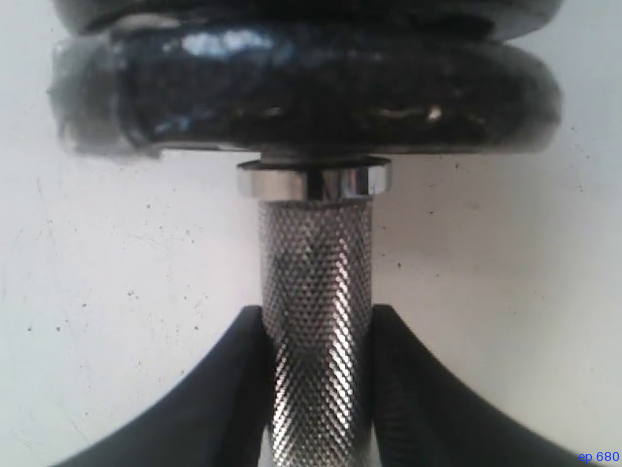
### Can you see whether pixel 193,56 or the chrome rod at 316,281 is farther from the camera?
chrome rod at 316,281

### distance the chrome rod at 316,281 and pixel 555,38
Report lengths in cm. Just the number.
10.7

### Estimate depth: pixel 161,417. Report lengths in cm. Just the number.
7.1

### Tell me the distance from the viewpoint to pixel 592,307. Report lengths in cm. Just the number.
15.5

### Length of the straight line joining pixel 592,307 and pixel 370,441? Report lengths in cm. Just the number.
9.6

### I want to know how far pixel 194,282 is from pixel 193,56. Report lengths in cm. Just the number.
10.7

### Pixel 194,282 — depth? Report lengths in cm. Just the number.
15.9

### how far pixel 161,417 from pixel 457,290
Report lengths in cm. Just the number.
11.1

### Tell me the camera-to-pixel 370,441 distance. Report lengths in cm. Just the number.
10.2

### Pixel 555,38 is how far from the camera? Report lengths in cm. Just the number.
14.0

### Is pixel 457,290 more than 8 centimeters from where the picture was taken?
yes

